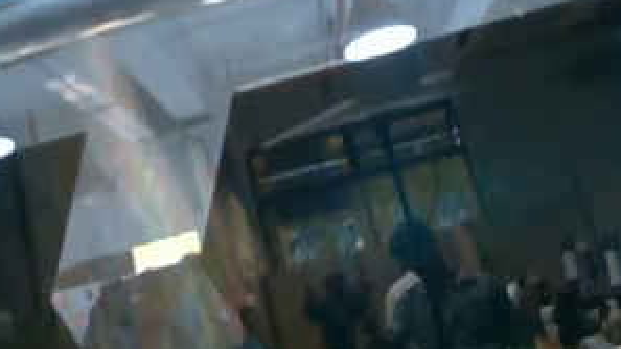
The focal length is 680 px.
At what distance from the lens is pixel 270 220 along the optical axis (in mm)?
887

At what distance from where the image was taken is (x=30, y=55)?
0.931 metres

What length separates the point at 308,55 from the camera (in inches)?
36.15

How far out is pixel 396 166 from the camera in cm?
89.2

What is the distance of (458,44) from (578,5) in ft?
0.524

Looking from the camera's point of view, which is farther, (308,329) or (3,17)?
(3,17)

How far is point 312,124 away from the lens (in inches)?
35.56

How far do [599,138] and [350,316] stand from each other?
1.250 feet

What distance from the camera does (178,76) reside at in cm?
92.0

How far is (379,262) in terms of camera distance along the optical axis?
87.7 centimetres

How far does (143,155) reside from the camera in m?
0.903

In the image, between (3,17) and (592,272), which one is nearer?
(592,272)

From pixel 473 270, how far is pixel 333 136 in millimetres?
240

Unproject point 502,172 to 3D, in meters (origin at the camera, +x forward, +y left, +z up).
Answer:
(0.887, -0.238, 0.004)

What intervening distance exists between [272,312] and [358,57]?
35.2 centimetres

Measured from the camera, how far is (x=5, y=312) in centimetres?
87.8

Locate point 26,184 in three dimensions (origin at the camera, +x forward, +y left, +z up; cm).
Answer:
(90.1, 39.3, -1.5)

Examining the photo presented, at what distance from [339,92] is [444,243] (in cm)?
23.3

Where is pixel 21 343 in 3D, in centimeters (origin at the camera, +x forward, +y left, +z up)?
(87.2, 38.2, -22.5)

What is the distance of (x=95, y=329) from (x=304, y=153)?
1.172 feet
